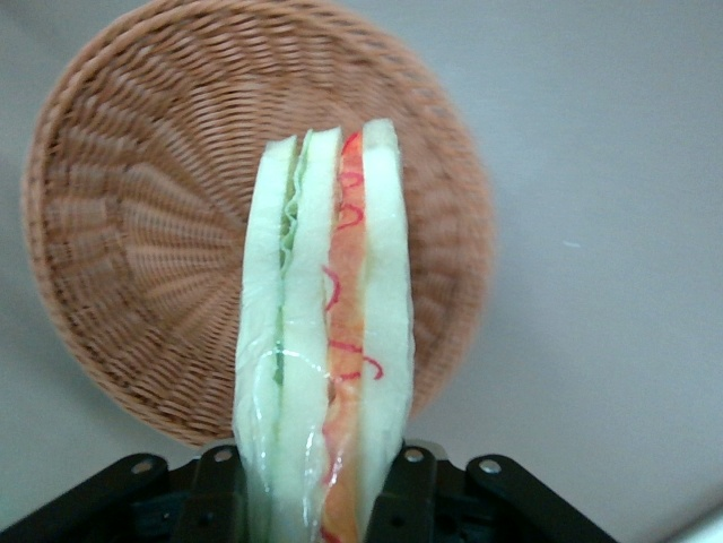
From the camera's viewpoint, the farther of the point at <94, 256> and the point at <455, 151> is the point at <94, 256>.
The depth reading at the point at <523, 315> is 31.4 centimetres.
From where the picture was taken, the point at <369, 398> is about 11.2 centimetres away.
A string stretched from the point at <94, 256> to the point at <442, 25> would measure 28.1 centimetres.
